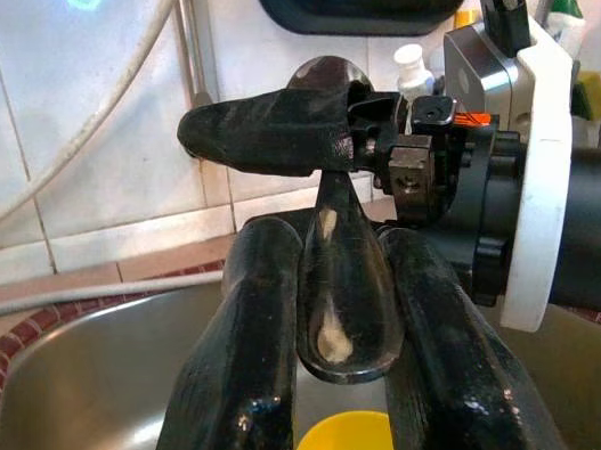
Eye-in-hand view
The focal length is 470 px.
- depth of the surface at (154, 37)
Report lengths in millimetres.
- 373 millimeters
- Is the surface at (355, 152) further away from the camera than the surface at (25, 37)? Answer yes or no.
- No
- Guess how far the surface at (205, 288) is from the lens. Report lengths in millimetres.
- 431 millimeters
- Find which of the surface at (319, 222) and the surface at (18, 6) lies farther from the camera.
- The surface at (18, 6)
